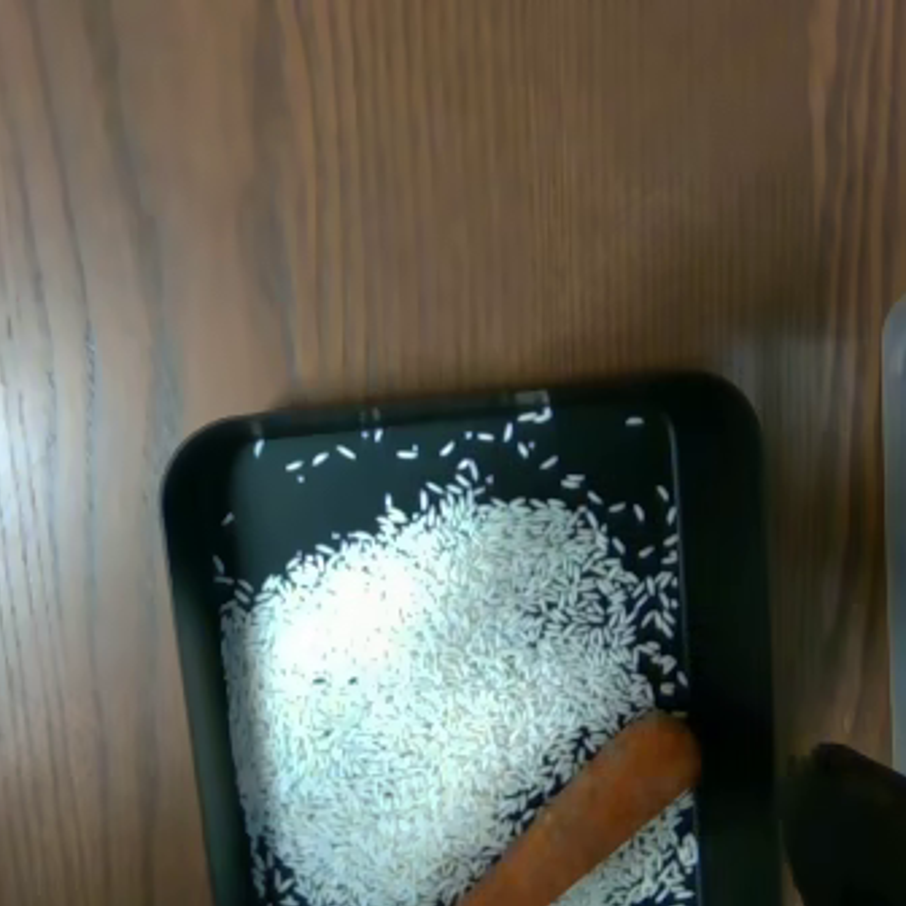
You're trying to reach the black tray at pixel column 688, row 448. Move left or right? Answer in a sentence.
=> For alignment with the black tray at pixel column 688, row 448, the direction of travel is right.
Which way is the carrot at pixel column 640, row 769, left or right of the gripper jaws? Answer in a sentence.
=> Horizontally, the carrot at pixel column 640, row 769 is offset from the gripper to the right.
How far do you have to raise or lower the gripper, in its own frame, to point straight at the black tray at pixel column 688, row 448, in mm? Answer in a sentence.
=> The gripper's vertical error to the black tray at pixel column 688, row 448, expressed in its own frame, is 51 mm down.
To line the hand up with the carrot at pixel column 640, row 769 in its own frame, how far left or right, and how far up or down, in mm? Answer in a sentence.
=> To line the gripper up with the carrot at pixel column 640, row 769 in its own frame, it should move 96 mm right and 147 mm down.
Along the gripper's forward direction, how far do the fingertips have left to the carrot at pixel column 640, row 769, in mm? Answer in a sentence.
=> The axial distance from the jaws to the carrot at pixel column 640, row 769 is 157 mm.
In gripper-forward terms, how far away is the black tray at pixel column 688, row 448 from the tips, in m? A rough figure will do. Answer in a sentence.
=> To be level with the black tray at pixel column 688, row 448, the gripper must still advance 0.21 m.
